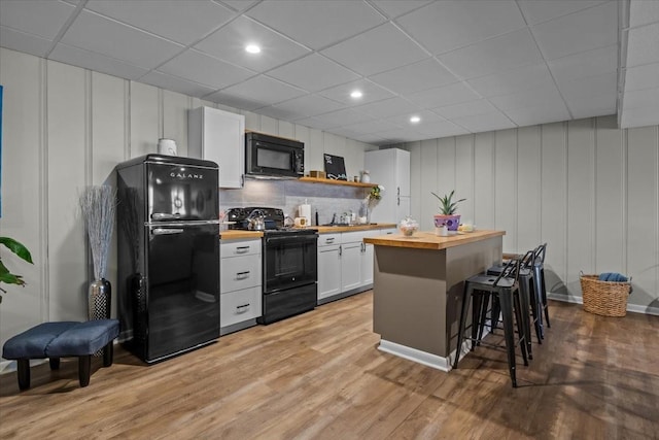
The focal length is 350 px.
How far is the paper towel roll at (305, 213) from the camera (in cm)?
489.5
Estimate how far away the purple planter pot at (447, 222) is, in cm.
333.2
